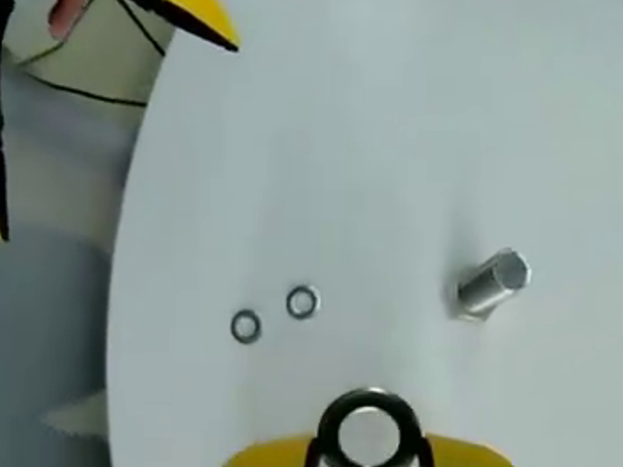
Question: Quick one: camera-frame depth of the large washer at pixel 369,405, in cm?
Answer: 11.9

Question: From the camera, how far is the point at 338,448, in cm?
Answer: 11.5

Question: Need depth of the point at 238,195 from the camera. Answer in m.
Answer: 0.229

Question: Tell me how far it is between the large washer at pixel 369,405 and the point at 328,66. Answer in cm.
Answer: 22.5

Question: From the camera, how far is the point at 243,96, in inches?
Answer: 10.0

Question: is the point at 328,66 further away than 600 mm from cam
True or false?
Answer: False.

